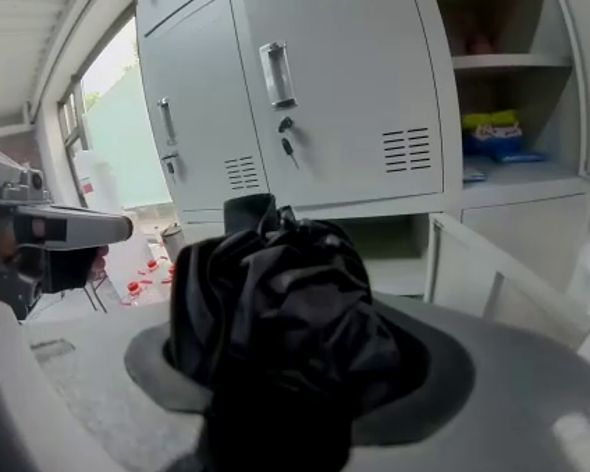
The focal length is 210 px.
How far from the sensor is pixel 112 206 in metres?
1.14

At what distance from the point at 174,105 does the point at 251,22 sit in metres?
0.24

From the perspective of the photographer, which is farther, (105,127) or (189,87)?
(105,127)

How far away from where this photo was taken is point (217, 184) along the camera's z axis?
419 mm

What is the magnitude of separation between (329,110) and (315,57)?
84mm

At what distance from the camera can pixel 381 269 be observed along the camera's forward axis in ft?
1.79

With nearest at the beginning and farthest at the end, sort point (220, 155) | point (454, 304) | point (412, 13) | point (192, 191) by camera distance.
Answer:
point (412, 13) → point (454, 304) → point (220, 155) → point (192, 191)

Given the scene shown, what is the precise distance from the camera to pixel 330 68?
0.24m

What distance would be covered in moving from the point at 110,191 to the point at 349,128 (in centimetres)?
155.6

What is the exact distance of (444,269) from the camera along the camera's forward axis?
1.045ft

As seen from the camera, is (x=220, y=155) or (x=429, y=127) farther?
(x=220, y=155)

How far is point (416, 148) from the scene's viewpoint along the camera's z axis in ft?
0.86

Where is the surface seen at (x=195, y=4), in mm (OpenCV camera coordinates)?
(-200, -440, 232)

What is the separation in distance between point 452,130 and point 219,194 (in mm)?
442

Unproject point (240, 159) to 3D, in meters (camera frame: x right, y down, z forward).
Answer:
(-0.105, -0.143, 0.372)

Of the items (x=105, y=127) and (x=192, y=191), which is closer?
(x=192, y=191)

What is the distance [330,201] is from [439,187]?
17.3 cm

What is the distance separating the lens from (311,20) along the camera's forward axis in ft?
0.68

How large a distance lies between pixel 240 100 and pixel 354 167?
0.761 feet

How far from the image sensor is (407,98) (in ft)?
0.76

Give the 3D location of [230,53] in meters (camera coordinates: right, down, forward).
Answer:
(-0.116, -0.315, 0.272)

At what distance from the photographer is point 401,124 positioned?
252 mm

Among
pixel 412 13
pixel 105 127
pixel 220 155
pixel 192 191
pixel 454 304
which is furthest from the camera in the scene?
pixel 105 127
